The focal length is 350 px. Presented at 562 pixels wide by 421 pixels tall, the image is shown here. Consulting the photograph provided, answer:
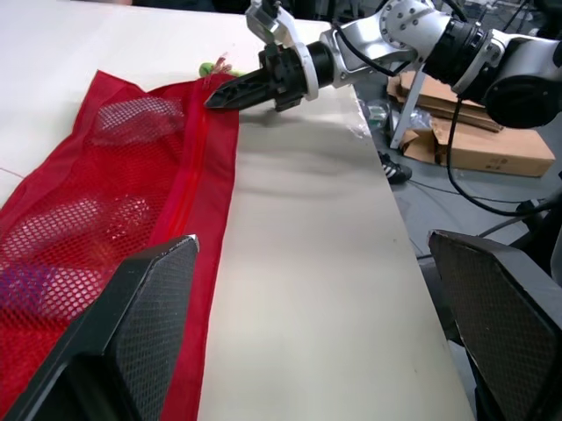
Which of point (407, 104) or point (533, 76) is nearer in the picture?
point (533, 76)

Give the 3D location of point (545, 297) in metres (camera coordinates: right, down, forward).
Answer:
(0.048, 0.016, 0.062)

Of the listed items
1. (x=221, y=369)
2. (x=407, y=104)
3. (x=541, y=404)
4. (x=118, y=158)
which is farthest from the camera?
(x=407, y=104)

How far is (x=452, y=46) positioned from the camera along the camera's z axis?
1.008 ft

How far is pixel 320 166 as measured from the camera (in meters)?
0.357

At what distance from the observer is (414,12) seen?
0.995ft

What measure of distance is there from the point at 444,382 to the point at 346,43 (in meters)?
0.287

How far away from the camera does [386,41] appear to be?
32.0cm

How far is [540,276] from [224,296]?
21.1 cm

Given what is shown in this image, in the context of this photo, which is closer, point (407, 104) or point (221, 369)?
point (221, 369)

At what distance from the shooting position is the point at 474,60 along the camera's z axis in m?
0.308

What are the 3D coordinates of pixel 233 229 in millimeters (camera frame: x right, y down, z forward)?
(-41, 16, 290)

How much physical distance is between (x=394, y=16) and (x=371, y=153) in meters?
0.133

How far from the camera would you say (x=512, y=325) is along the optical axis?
66 millimetres

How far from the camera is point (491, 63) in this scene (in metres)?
0.305

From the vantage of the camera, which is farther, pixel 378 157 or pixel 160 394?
pixel 378 157

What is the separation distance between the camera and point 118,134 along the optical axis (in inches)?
12.33

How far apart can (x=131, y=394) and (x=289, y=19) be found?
0.355 metres

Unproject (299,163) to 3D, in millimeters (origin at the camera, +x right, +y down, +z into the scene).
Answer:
(18, -49, 357)

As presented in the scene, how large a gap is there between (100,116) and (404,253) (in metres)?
0.304

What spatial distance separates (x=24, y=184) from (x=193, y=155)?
13.7 centimetres

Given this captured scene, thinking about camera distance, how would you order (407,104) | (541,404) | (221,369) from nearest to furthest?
1. (541,404)
2. (221,369)
3. (407,104)

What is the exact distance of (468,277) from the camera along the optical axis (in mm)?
83
